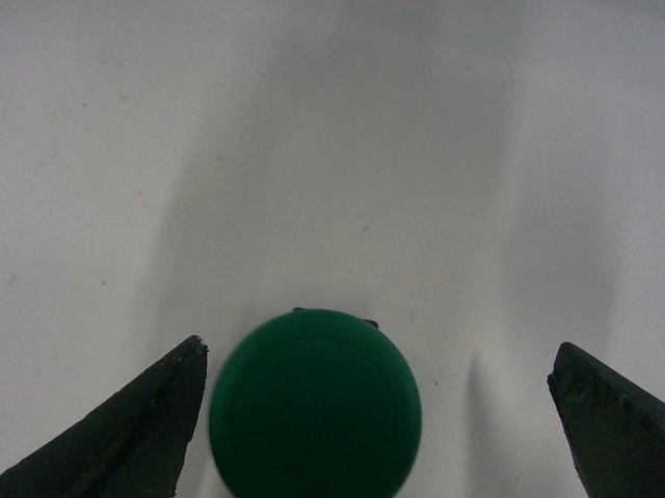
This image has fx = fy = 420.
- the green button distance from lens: 7.5 cm
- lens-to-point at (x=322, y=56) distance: 17.2 cm
